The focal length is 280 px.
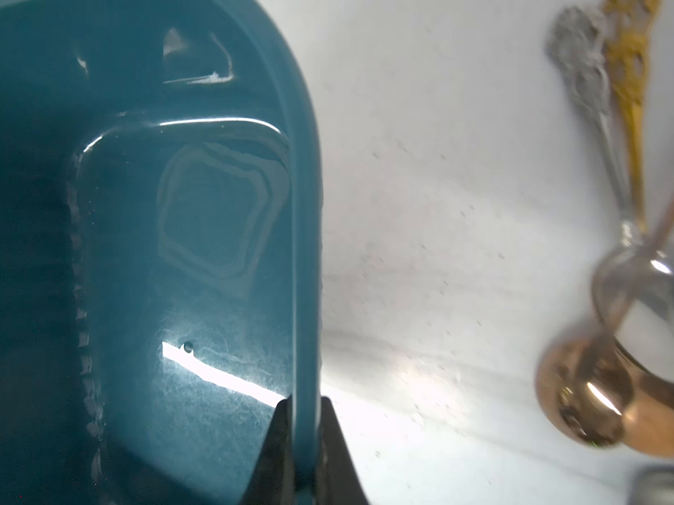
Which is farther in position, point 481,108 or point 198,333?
point 481,108

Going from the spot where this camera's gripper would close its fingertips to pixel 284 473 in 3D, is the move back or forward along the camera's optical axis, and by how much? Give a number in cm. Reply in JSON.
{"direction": "back", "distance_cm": 3.3}

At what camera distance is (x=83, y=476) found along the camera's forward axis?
149 mm

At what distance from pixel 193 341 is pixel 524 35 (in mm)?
229

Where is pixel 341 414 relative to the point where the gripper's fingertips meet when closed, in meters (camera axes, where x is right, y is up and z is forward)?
(0.014, -0.075, 0.143)

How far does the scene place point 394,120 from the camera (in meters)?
0.190

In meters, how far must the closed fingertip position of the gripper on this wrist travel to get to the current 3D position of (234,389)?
0.064

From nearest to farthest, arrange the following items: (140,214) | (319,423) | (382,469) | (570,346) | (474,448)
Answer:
(319,423) < (140,214) < (570,346) < (474,448) < (382,469)

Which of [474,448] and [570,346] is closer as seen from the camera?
[570,346]

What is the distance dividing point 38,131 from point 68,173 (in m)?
0.024

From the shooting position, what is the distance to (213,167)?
123 millimetres

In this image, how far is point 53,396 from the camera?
135 mm

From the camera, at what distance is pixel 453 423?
0.659 ft

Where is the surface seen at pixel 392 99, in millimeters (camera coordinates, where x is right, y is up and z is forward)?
(35, 93, 189)

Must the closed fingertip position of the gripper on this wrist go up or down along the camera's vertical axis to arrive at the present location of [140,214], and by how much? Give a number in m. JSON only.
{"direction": "up", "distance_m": 0.069}

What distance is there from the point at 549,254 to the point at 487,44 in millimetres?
113

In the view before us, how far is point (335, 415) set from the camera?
8.3 centimetres

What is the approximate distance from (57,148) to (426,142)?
20.1cm

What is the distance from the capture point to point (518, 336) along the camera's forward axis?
0.179m

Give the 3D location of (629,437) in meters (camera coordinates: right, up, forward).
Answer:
(0.146, -0.087, 0.161)

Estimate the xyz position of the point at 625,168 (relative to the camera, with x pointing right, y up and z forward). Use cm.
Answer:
(13.6, 3.7, 15.3)

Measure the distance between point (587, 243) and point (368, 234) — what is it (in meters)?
0.115

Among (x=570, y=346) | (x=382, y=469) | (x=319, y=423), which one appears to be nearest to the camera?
(x=319, y=423)

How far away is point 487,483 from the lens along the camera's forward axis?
197 millimetres

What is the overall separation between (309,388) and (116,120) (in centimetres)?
14.6

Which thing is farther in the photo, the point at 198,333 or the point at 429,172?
the point at 429,172

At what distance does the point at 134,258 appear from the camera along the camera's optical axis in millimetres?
138
